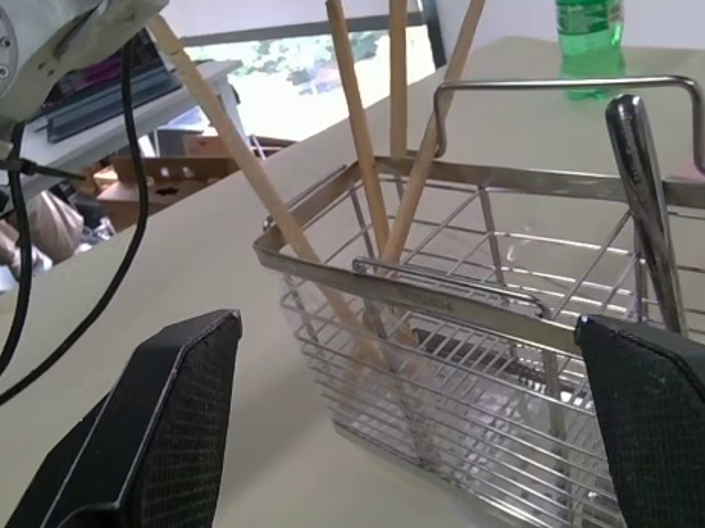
(1) is the green bottle at (589, 2) further away than 130 cm from cam
1: No
2: Yes
Solution: 1: No
(2) how far away is the green bottle at (589, 2) from the spot at pixel (453, 319)
1: 25 cm
2: 54 cm
3: 5 cm
4: 11 cm
Solution: 2: 54 cm
(3) Is the spot at pixel (569, 22) further away from the camera than the spot at pixel (0, 141)?
1: No
2: Yes
Solution: 2: Yes
(4) Of the spot at pixel (513, 478) and the spot at pixel (29, 507), which is a longer way from the camera?
1: the spot at pixel (513, 478)
2: the spot at pixel (29, 507)
Solution: 1: the spot at pixel (513, 478)
(5) Could you figure out which of the spot at pixel (162, 458) and the spot at pixel (438, 437) is farther away?
1: the spot at pixel (162, 458)
2: the spot at pixel (438, 437)
Solution: 2: the spot at pixel (438, 437)
(6) How distant is the spot at pixel (29, 507) from the spot at pixel (438, 437)?
1: 26 cm
2: 50 cm
Solution: 1: 26 cm
(7) Quick one: depth of the spot at pixel (453, 319)?
1: 6 cm
2: 11 cm
3: 20 cm
4: 3 cm
Solution: 3: 20 cm
